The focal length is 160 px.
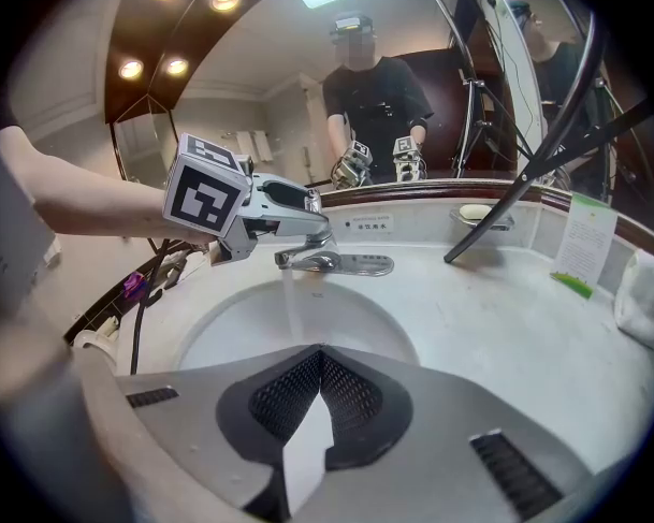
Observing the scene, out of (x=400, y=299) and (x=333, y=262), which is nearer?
(x=400, y=299)

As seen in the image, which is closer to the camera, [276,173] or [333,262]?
[333,262]

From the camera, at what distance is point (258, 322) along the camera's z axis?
12.29 inches

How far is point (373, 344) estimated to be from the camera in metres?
0.186

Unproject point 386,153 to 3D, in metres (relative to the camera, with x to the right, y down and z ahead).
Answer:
(0.322, -0.586, 0.757)

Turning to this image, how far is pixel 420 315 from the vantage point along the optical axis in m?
0.194

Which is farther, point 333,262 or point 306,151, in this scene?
point 306,151

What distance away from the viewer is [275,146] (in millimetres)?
1627

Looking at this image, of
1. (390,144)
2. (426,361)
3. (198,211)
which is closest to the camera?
(198,211)

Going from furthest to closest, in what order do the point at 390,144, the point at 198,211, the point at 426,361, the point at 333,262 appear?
the point at 390,144
the point at 333,262
the point at 426,361
the point at 198,211

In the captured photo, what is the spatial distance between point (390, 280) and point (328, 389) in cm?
20.9

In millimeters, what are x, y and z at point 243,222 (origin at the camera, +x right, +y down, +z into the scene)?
(-85, -40, 152)

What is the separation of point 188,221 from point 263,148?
188.5 cm

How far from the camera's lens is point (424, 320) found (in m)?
0.185

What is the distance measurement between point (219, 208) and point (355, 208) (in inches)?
11.16

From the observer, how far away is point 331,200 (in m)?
0.360

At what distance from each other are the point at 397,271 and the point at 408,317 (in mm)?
101

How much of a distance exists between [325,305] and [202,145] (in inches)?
10.67

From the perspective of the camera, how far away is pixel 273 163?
5.453 feet

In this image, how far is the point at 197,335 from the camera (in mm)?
275

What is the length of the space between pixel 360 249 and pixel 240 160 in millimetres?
299

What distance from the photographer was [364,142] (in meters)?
0.765

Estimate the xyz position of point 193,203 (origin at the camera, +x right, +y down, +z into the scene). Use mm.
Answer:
(-116, -51, 112)
